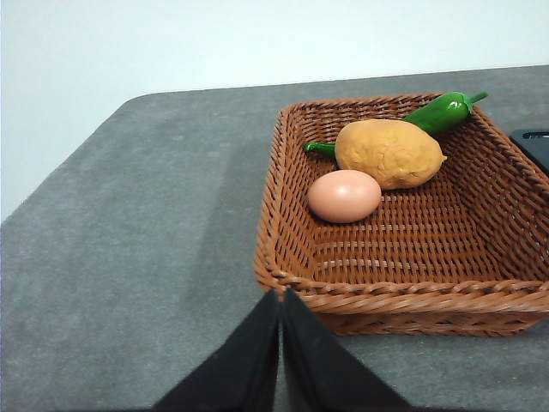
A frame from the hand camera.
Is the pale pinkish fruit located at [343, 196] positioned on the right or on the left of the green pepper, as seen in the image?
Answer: Left
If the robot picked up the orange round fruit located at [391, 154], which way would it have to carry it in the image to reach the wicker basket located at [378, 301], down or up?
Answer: Down
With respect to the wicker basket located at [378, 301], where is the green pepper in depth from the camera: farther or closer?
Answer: Farther
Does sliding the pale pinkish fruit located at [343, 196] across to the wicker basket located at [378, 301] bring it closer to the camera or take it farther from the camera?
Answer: Closer
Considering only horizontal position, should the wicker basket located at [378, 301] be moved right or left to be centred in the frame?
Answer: Left
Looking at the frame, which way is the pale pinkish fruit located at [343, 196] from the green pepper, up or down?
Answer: Down
